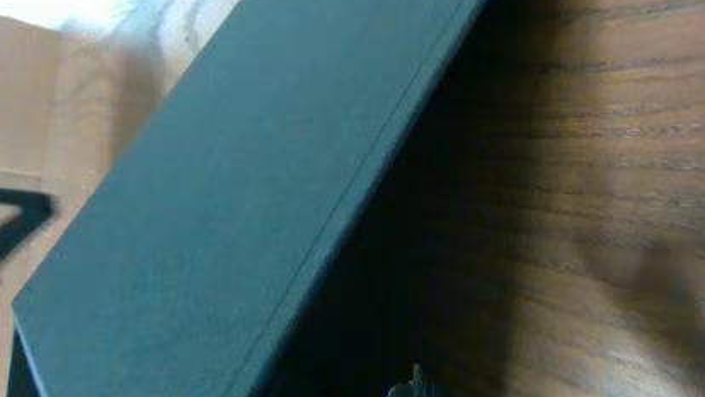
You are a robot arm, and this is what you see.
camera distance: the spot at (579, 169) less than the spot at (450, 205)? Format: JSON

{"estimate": true}

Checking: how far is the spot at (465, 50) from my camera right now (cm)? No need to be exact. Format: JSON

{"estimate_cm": 16}

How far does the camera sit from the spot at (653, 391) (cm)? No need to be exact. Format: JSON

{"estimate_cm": 10}

